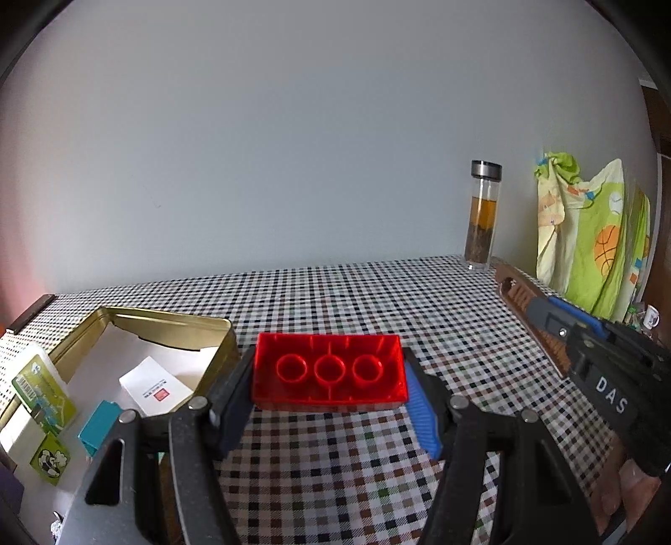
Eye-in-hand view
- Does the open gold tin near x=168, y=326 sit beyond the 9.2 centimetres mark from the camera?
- Yes
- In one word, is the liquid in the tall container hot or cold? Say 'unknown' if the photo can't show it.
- Unknown
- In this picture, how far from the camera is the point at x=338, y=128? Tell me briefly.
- Depth: 37.9 centimetres.
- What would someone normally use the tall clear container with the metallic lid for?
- Holding a drink
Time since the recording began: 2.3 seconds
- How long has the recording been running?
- 2.3 seconds
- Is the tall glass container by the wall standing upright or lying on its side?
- Standing upright
